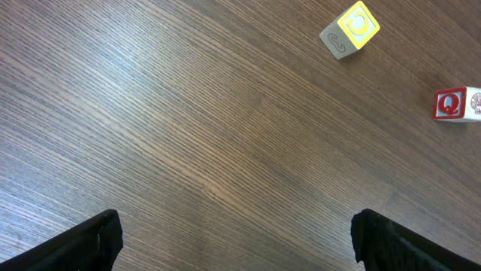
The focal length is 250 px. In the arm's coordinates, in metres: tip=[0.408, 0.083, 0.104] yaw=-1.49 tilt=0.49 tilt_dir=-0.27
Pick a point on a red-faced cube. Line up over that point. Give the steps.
Red-faced cube: at (458, 101)
Spot straight below the gripper: (215, 175)
Gap right in the picture ≈ 0.225 m
Gap up in the picture ≈ 0.070 m
Picture right, in the arm's axes = (cos(yaw), sin(yaw)) = (cos(-1.49), sin(-1.49)) = (0.081, -0.997)
Picture up, in the arm's axes = (-sin(yaw), cos(yaw)) = (0.997, 0.081)
Move = gap right × picture right + gap up × picture up = 0.225 × (0.081, -0.997) + 0.070 × (0.997, 0.081) = (0.088, -0.219) m
Target = tip + move = (0.408, 0.083) + (0.088, -0.219) = (0.496, -0.136) m
Length of the move = √(0.088² + (-0.219)²) = 0.236 m
Already lined up (within 0.02 m)? 0.236 ≥ 0.02, so no
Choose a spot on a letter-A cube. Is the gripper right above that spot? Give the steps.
Letter-A cube: at (351, 30)
Spot straight below the gripper: (215, 175)
Gap right in the picture ≈ 0.106 m
Gap up in the picture ≈ 0.122 m
Picture right, in the arm's axes = (cos(yaw), sin(yaw)) = (cos(-1.49), sin(-1.49)) = (0.081, -0.997)
Picture up, in the arm's axes = (-sin(yaw), cos(yaw)) = (0.997, 0.081)
Move = gap right × picture right + gap up × picture up = 0.106 × (0.081, -0.997) + 0.122 × (0.997, 0.081) = (0.130, -0.096) m
Target = tip + move = (0.408, 0.083) + (0.130, -0.096) = (0.538, -0.013) m
Length of the move = √(0.130² + (-0.096)²) = 0.162 m
Lined up (within 0.02 m)? 0.162 ≥ 0.02, so no
